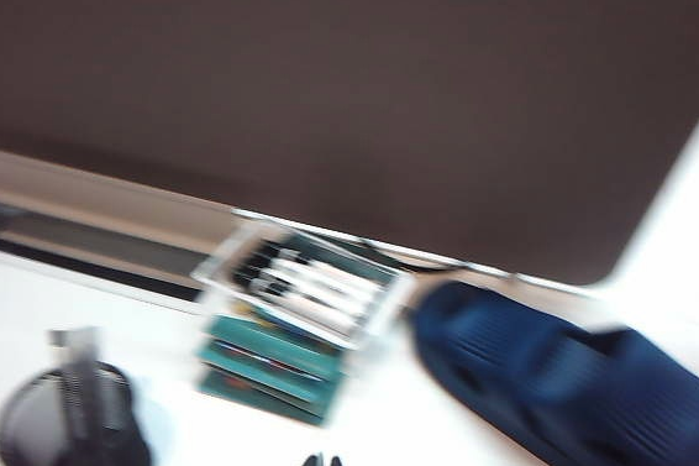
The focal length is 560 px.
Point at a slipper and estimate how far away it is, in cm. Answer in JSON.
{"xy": [600, 406], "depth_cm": 43.0}
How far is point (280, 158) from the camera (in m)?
0.606
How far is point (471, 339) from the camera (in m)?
0.518
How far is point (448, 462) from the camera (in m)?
0.486
